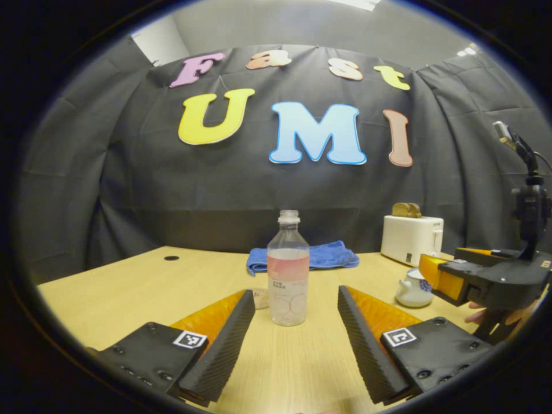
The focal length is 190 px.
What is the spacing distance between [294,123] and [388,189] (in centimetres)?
51.7

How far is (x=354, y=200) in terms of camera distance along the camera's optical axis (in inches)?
27.31

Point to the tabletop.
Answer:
[123, 295]

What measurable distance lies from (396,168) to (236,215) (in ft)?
2.421

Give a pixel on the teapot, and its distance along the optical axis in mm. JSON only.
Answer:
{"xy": [414, 289], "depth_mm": 238}

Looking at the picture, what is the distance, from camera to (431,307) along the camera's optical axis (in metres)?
0.212

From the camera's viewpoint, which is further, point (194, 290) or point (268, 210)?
point (268, 210)

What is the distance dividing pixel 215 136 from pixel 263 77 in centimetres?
46.0

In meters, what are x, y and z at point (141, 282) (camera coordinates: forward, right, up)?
(0.372, -0.381, -0.232)

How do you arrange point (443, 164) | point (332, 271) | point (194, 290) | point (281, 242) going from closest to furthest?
point (281, 242), point (194, 290), point (332, 271), point (443, 164)

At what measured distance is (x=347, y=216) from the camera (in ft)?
2.282

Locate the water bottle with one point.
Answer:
(288, 271)

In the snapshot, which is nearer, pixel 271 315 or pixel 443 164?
pixel 271 315

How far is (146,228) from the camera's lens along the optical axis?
73.3 centimetres

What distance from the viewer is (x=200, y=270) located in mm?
531

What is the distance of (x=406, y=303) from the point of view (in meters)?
0.245

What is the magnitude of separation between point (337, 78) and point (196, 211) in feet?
3.422

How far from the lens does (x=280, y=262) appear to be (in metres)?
0.249

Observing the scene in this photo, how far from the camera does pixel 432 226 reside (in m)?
0.421

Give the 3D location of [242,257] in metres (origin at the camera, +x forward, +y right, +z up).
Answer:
(0.678, -0.129, -0.218)
